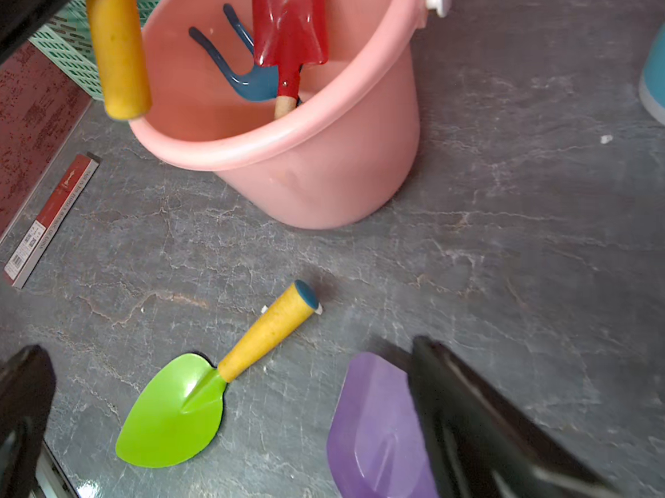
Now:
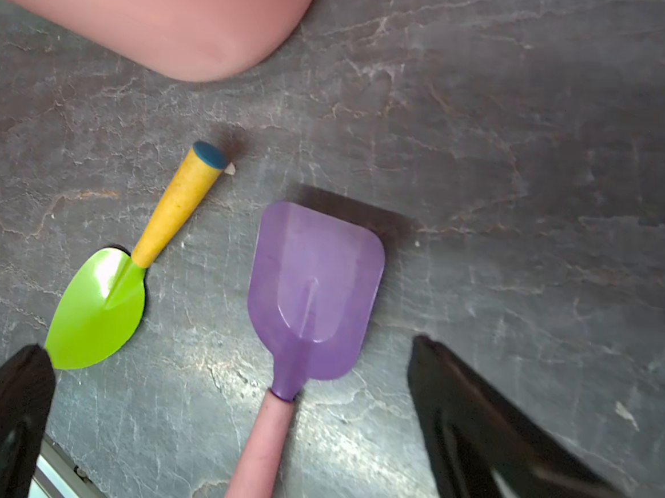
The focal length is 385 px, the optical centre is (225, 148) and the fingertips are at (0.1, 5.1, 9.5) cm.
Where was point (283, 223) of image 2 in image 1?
[368, 373]
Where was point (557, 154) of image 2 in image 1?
[626, 372]
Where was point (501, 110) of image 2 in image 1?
[572, 318]
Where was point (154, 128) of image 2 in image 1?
[250, 254]
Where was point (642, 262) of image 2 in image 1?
out of view
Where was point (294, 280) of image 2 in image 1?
[373, 431]
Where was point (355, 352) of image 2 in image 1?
out of view
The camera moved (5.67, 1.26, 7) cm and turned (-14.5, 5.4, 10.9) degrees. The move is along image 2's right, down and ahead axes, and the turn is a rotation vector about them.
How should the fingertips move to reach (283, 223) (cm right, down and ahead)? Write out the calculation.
Match in image 1: (368, 373)
Lens distortion: small
Corrected for the turn = (368, 373) rotated by (14.5, -5.4, -10.9) degrees = (343, 230)
Parallax in x = 343 − 283 = 60 px
Pixels from centre = 343 − 225 = 118 px
Depth = (focal length × move right − pixels from centre × move ahead) ÷ parallax = (385 × 5.67 − 118 × 7) ÷ 60 = (2182.95 − 826) ÷ 60 = 1356.95 ÷ 60 = 22.6 cm
Right of the camera ≈ 3.4 cm
Down from the camera ≈ 4.1 cm
Offset = (right, down, depth) − fingertips = (3.4, 4.1, 22.6) − (0.1, 5.1, 9.5) = (3.3, -1.0, 13.1) cm
Is that point where the fingertips would close? no
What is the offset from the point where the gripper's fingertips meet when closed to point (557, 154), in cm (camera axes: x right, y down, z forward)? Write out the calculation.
Match in image 1: (626, 372)
Lens distortion: small, but non-square pixels can throw off triangulation
Depth ≈ 18.8 cm
Right of the camera = (x − centre x) × depth ÷ focal length = (557 − 225) × 18.8 ÷ 385 = 16.2 cm
Down from the camera = (y − centre y) × depth ÷ focal length = (154 − 148) × 18.8 ÷ 385 = 0.3 cm
Offset = (right, down, depth) − fingertips = (16.2, 0.3, 18.8) − (0.1, 5.1, 9.5) = (16.1, -4.8, 9.3) cm
Is that point where the fingertips would close? no
